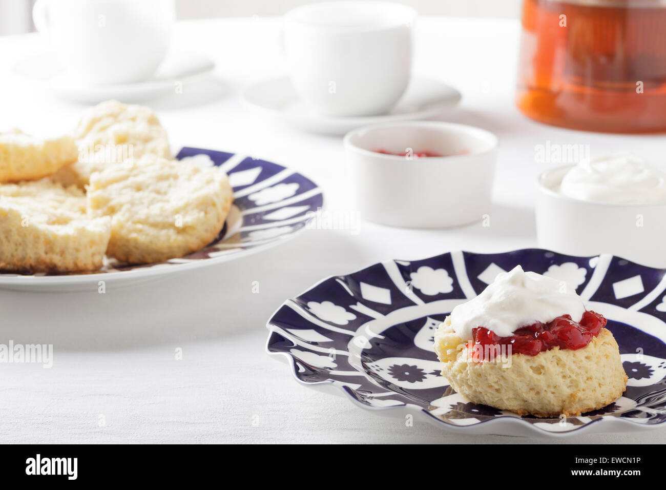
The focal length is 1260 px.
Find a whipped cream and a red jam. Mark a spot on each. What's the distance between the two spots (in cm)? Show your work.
Whipped cream: at (517, 304), depth ≈ 45.7 cm
Red jam: at (542, 335), depth ≈ 44.8 cm
Gap across the image ≈ 1.3 cm
Depth gap = 45.7 - 44.8 = 0.9 cm
Total distance = √(gap across the image² + depth gap²) = √(1.3² + 0.9²) = 1.6 cm
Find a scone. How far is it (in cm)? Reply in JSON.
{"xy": [531, 348], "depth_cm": 44.4}
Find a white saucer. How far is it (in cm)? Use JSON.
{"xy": [314, 122], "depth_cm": 77.6}
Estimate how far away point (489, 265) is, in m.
0.54
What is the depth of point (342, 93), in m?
0.77
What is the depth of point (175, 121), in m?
0.84
